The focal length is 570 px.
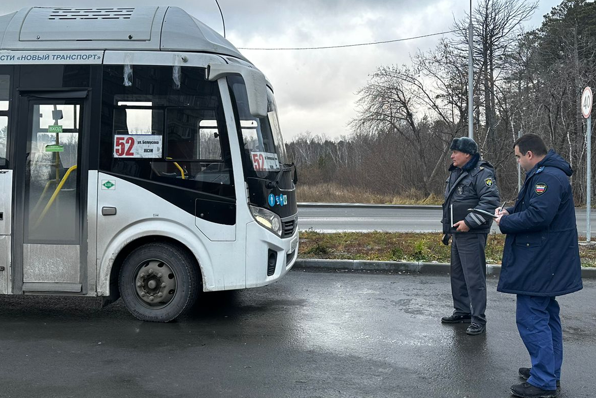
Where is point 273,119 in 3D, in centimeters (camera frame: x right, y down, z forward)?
(-29, -94, 679)

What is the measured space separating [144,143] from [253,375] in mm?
2711

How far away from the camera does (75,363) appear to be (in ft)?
16.3

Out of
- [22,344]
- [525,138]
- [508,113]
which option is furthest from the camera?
[508,113]

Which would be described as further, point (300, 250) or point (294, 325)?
point (300, 250)

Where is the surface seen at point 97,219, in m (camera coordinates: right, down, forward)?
(-2.06, 0.21, 6.03)

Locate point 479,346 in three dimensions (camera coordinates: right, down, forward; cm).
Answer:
(170, 138, 536)

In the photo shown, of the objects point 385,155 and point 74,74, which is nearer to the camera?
point 74,74

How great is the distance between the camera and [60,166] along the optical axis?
6.11 metres

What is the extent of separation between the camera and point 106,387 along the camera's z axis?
4425mm

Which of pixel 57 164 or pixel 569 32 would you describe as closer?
pixel 57 164

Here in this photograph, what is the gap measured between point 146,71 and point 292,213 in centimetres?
220

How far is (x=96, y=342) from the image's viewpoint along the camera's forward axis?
18.1 feet

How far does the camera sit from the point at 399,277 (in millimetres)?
8631

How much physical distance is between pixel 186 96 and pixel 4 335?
2946 millimetres

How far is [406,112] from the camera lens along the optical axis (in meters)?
30.4

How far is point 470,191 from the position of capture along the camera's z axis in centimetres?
577

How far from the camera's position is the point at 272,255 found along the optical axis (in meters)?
6.15

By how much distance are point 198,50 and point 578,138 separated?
26.5 metres

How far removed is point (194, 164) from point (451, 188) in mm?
2680

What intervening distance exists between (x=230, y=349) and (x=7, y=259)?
105 inches

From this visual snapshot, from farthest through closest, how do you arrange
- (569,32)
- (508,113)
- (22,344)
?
(569,32), (508,113), (22,344)

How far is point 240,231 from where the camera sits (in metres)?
5.96
